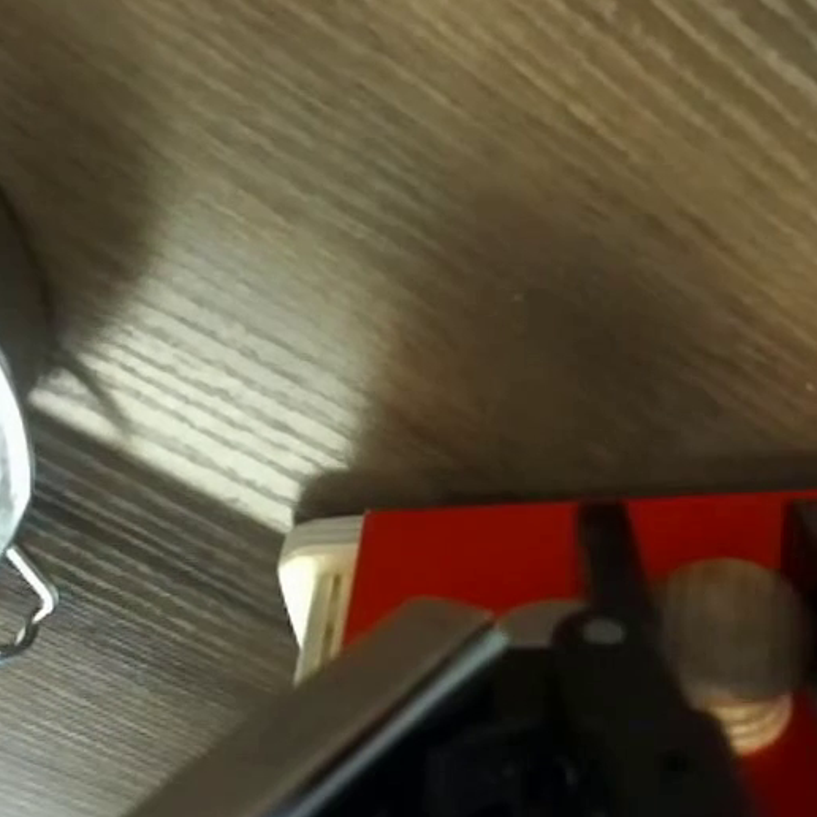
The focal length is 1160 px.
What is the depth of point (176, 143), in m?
0.18
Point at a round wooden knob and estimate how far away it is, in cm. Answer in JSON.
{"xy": [733, 629], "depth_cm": 17.0}
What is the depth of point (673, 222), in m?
0.18
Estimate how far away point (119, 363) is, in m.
0.20
